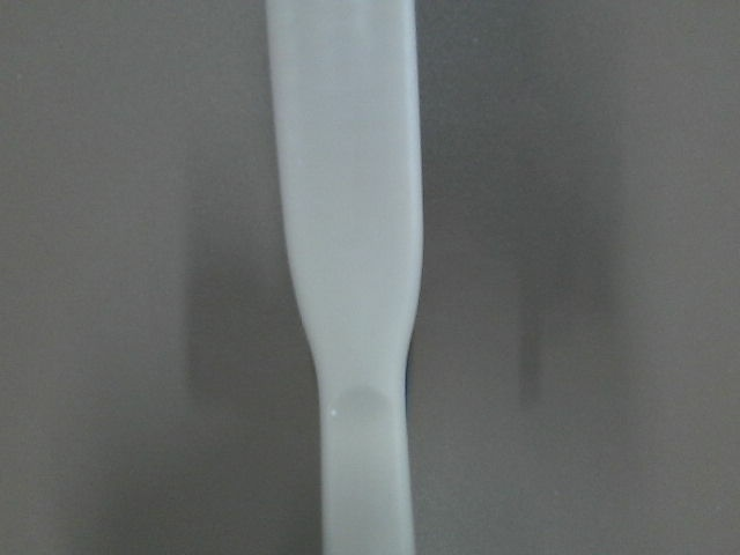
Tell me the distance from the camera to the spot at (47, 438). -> 200 mm.
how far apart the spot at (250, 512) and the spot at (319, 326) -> 78 mm.
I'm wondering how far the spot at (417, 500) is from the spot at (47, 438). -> 141 mm.
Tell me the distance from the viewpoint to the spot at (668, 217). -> 196 mm.
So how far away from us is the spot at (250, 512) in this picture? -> 203 mm.
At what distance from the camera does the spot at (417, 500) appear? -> 202 mm.
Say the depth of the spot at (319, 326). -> 188 mm.
